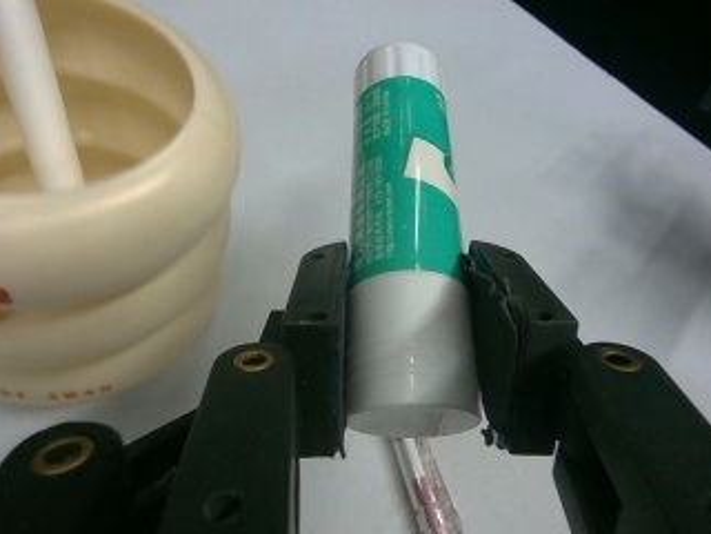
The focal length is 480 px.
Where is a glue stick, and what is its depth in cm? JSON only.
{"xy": [409, 350], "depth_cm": 8.3}
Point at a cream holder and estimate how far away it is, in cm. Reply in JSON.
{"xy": [92, 261], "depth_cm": 10.4}
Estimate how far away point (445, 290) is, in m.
0.09
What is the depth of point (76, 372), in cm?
14.5
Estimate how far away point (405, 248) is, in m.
0.09
